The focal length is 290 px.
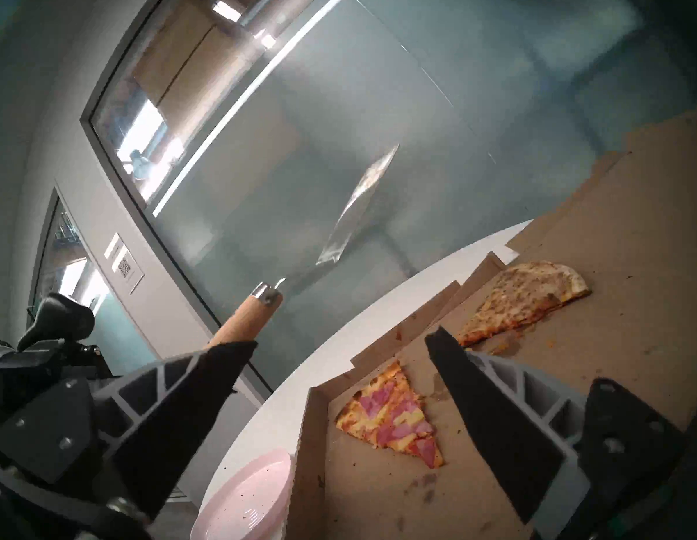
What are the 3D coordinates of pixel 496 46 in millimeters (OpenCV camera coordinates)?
(467, -696, 758)

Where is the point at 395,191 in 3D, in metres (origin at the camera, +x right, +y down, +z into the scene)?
(0.166, -0.277, 0.982)

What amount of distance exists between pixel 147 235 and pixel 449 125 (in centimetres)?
145.4

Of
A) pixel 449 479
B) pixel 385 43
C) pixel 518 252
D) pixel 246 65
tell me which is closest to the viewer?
pixel 449 479

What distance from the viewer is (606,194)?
445 millimetres

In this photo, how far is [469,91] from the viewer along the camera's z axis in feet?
2.706

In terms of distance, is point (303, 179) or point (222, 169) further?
point (222, 169)

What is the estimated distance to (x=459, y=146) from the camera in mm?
882

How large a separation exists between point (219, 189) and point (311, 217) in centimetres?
45.2

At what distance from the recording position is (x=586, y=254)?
35.3cm

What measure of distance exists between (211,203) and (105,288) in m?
1.289

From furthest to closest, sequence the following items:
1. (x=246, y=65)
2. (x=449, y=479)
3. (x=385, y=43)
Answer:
1. (x=246, y=65)
2. (x=385, y=43)
3. (x=449, y=479)

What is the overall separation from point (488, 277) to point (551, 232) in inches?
5.76

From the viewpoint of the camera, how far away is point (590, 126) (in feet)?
2.432

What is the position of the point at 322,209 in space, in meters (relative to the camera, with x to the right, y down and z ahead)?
(-0.097, -0.236, 1.078)

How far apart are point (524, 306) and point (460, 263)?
404 millimetres

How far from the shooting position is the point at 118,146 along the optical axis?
4.474 feet

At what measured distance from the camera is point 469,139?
2.845 ft

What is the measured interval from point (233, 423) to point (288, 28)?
158.6 cm

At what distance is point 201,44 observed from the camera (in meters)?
1.084

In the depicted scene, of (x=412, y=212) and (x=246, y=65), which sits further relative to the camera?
(x=246, y=65)

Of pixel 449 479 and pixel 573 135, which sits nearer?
pixel 449 479

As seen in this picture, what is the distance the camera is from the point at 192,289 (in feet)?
4.509
